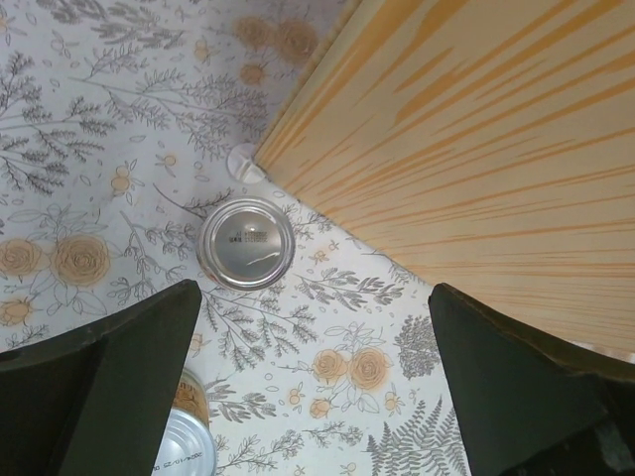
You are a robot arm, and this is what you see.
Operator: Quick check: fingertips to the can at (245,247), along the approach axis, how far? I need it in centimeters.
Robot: 8.3 cm
